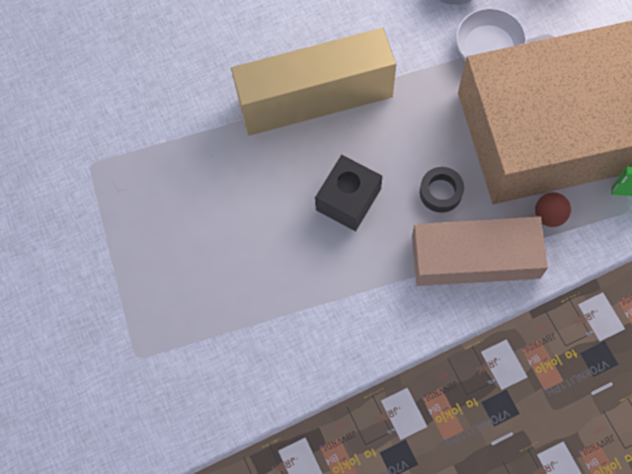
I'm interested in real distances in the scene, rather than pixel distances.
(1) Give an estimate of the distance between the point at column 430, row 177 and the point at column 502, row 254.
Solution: Around 126 mm
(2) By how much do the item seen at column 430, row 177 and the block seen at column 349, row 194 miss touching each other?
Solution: Around 44 mm
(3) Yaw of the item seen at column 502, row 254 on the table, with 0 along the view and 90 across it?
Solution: Around 89 deg
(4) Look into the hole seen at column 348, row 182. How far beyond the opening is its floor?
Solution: Around 11 mm
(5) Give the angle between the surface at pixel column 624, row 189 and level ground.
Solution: Around 90 deg
